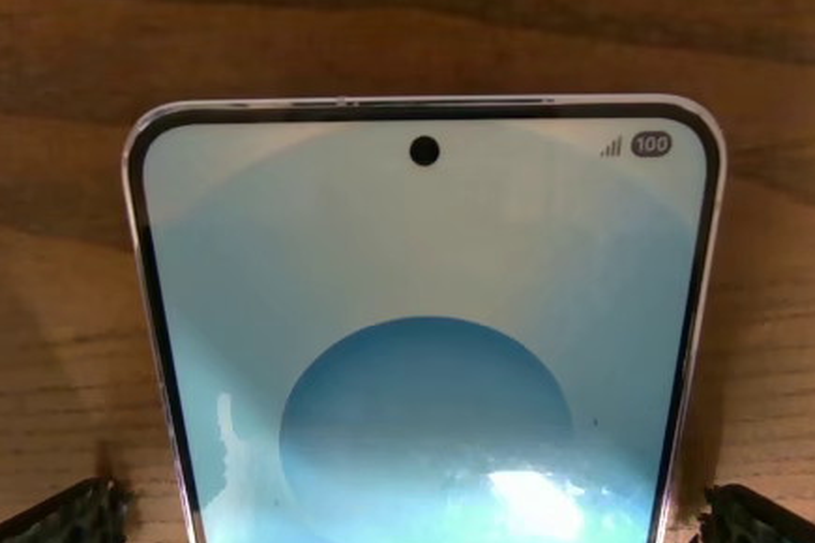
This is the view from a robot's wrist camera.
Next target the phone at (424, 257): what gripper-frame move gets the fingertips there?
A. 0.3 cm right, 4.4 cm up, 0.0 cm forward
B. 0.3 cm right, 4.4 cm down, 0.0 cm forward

A. 0.3 cm right, 4.4 cm up, 0.0 cm forward

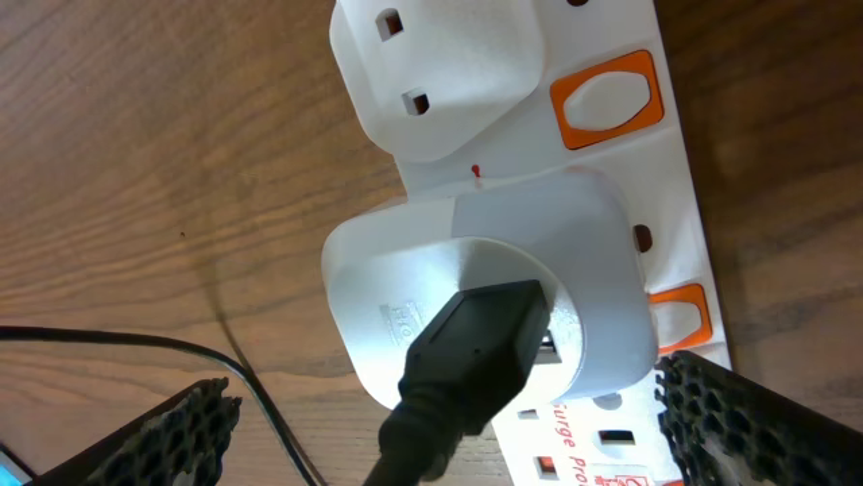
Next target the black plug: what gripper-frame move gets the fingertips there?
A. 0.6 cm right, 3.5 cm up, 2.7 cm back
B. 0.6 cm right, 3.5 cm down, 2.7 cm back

A. 0.6 cm right, 3.5 cm up, 2.7 cm back

